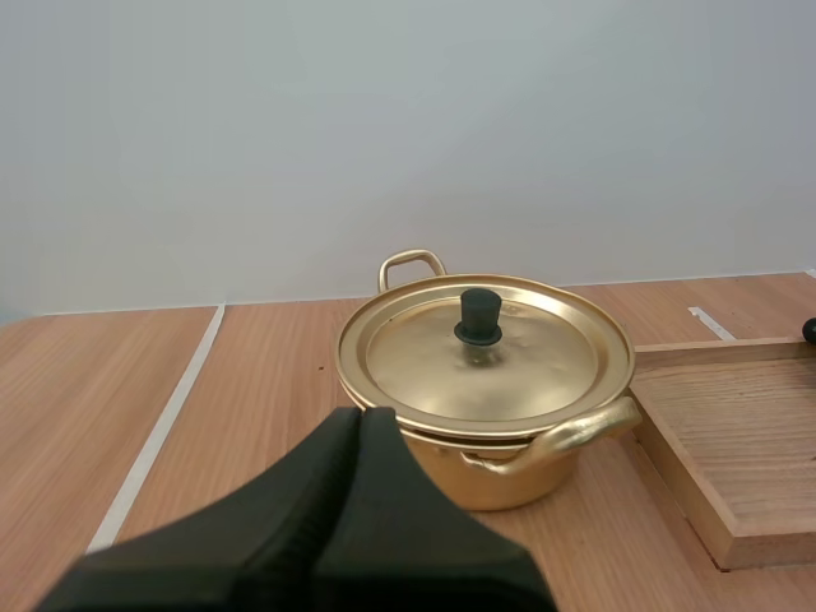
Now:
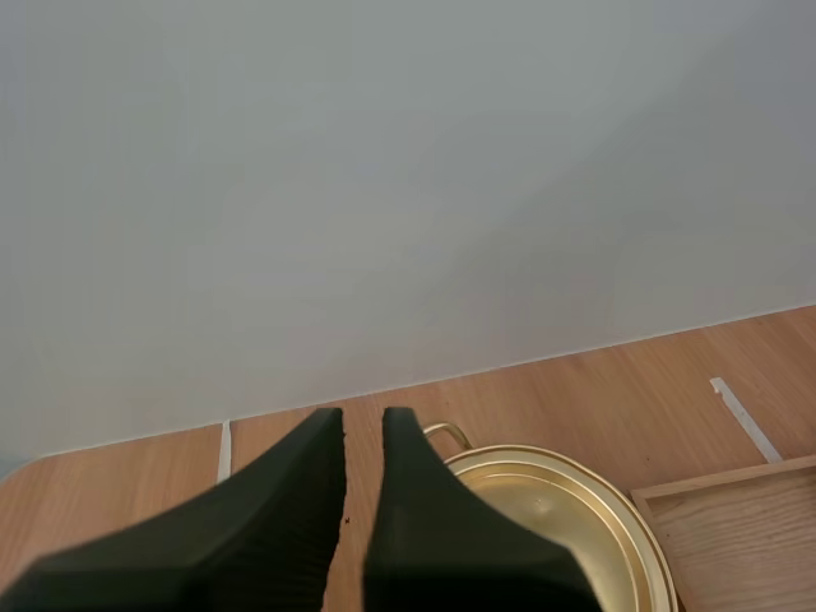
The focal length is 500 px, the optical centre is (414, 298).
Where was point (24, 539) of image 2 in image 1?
[6, 362]
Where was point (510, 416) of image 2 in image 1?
hidden
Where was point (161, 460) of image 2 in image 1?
[152, 326]
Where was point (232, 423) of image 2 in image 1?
[227, 307]
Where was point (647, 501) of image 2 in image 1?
hidden
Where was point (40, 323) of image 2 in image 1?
[91, 140]
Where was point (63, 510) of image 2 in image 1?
[48, 348]
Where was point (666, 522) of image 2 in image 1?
[640, 379]
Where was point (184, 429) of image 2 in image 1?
[180, 308]
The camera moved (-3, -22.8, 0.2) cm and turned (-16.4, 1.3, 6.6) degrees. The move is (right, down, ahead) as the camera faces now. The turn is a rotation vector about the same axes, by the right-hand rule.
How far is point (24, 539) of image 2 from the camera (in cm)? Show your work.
In image 1: (6, 362)
Lens distortion: small
Without the rotation = (6, 362) rotated by (16.4, -1.3, -6.6) degrees = (-8, 266)
Shift in y = 266 − 539 = -273 px
Pixels from centre = 266 − 298 = -32 px
Depth = (focal length × move down − pixels from centre × move ahead) ÷ shift = (500 × (-22.8) − (-32) × 0.2) ÷ (-273) = (-11400 − (-6.4)) ÷ (-273) = -11393.6 ÷ (-273) = 41.7 cm
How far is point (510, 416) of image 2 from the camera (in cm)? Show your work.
In image 1: hidden, so can't triangulate
Depth by eye ≈ 45.2 cm
